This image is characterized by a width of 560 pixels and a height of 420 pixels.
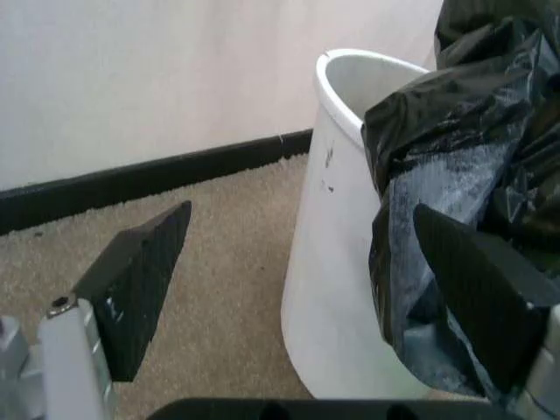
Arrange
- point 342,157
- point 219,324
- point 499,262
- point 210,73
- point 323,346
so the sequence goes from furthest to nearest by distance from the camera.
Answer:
point 210,73
point 219,324
point 323,346
point 342,157
point 499,262

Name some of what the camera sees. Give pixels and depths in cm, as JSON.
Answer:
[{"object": "bin", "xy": [337, 263], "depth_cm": 26.3}, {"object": "garbage bag", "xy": [454, 174], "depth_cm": 13.7}]

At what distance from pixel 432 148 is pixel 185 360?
0.335m

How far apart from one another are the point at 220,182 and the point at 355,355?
394mm

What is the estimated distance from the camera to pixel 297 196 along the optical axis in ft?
2.053

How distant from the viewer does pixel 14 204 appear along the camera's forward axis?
0.388 m

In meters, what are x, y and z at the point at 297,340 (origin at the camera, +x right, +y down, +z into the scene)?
(0.022, 0.119, 0.351)

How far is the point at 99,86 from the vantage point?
1.288 feet

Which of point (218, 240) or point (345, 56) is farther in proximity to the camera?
point (218, 240)

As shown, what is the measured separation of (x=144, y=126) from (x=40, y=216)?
7.06 inches

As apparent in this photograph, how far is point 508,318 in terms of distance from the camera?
0.078 m

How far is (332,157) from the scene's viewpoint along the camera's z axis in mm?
239

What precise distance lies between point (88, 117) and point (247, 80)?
269 mm

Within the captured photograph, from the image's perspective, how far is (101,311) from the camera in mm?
70

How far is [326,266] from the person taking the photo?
275 mm

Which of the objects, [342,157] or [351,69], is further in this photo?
[351,69]

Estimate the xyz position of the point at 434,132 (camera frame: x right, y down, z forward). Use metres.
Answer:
(0.078, -0.031, 0.142)

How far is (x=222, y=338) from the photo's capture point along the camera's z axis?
0.387 metres
